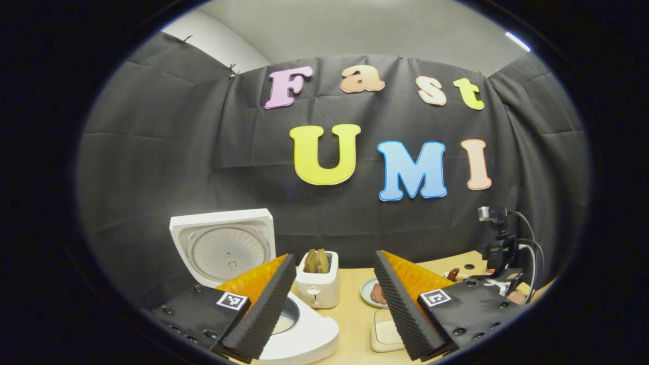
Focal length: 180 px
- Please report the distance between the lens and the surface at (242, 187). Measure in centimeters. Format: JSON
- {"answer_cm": 88.7}
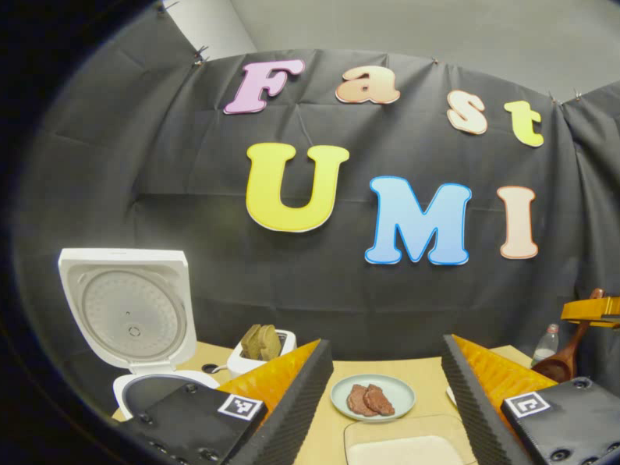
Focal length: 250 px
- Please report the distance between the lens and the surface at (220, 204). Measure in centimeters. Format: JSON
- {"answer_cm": 85.5}
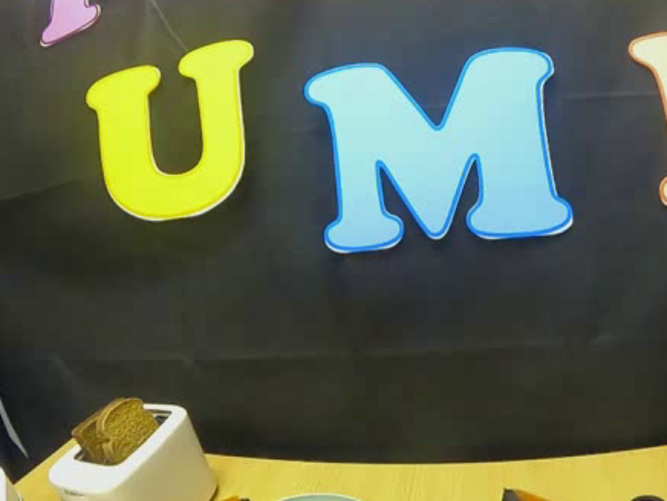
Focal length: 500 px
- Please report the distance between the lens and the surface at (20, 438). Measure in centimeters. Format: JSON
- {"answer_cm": 102.3}
